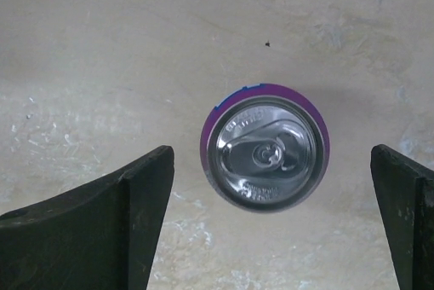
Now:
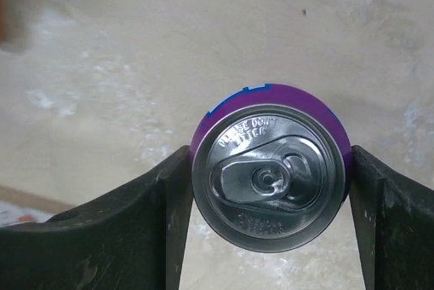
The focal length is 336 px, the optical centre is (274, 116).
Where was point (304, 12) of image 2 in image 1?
[267, 44]
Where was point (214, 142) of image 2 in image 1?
moved
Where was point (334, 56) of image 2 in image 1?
[309, 91]
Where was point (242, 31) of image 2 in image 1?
[198, 76]
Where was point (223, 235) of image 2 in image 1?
moved
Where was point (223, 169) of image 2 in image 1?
moved
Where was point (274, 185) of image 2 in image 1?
moved
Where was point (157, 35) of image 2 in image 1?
[97, 94]
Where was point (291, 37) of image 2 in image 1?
[256, 76]
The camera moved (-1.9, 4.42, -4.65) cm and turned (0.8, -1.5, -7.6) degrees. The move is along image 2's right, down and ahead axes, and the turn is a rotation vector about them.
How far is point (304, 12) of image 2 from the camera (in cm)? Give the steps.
Same point in image 1: (267, 44)
Lens distortion: small
Corrected for the turn = (267, 44) rotated by (-0.8, 1.5, 7.6) degrees = (285, 49)
Shift in y = 49 - 12 = 37 px
Pixels from centre = 49 - 116 = -67 px
Depth = (focal length * move down - pixels from centre * move ahead) / shift = (336 * 4.42 - (-67) * (-4.65)) / 37 = (1485.12 - 311.55) / 37 = 1173.57 / 37 = 31.7 cm
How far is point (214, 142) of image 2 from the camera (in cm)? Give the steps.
Same point in image 1: it moved, so can't triangulate
Estimated depth ~ 12.1 cm
